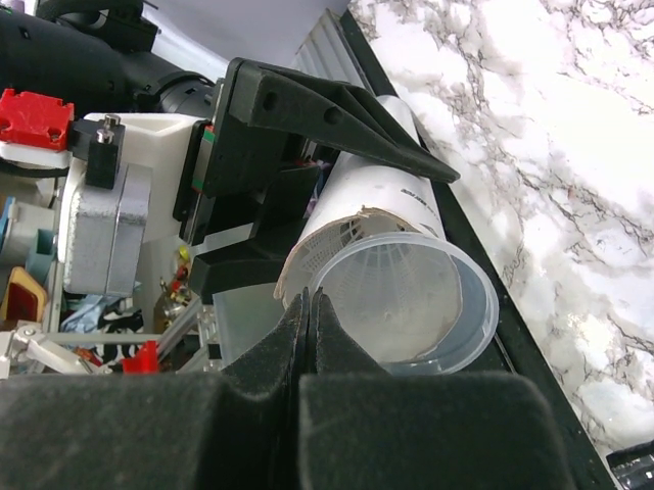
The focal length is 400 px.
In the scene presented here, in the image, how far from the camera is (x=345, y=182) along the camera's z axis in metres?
0.189

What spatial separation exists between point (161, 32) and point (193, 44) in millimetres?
36

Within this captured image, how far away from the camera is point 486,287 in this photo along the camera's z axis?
15.4 centimetres

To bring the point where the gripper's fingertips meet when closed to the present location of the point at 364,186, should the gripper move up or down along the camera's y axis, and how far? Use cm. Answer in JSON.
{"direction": "up", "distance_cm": 4.6}

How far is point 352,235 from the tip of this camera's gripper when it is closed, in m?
0.037

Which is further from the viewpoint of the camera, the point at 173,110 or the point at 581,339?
the point at 581,339

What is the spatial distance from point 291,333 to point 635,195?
329 millimetres

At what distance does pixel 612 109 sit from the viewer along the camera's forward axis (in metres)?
0.329

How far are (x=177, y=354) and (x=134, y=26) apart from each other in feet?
2.648

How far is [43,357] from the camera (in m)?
0.911

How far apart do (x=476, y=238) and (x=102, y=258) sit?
0.355 m

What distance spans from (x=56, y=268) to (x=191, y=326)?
1470 mm

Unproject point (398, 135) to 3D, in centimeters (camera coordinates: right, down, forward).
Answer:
(3.8, -6.3, 22.4)

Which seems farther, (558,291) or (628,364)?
(558,291)

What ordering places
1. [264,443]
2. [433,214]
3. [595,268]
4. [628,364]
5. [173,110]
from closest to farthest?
[264,443] → [433,214] → [173,110] → [628,364] → [595,268]

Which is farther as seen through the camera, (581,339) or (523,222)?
(523,222)

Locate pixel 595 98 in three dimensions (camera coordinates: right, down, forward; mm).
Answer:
(228, -128, 340)

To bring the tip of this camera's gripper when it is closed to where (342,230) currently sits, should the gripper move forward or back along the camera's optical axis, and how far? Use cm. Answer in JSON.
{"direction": "forward", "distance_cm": 2.0}

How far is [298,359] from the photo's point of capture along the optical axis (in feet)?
0.281

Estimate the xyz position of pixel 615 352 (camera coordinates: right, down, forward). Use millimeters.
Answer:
(218, 81, 303)

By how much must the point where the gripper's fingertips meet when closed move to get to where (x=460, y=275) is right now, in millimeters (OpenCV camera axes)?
(60, -8, 17)

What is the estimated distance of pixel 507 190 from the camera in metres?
0.389

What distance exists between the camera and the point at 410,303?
181 millimetres

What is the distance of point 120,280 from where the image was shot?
144mm

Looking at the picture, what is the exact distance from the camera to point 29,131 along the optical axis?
0.118 m

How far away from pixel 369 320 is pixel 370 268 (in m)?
0.023

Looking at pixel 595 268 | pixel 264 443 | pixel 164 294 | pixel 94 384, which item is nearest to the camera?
pixel 94 384
